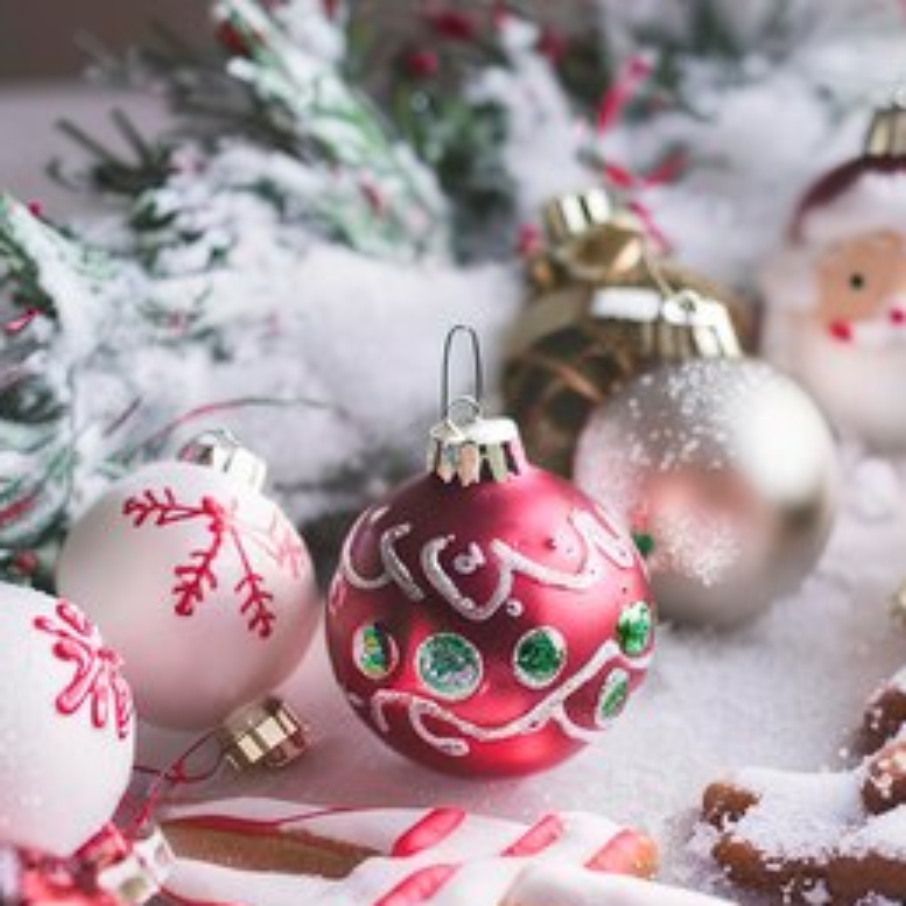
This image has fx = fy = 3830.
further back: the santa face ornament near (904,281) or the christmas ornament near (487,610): the santa face ornament
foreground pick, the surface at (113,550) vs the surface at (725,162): the surface at (113,550)
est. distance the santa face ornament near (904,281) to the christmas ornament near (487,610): 16.1 centimetres
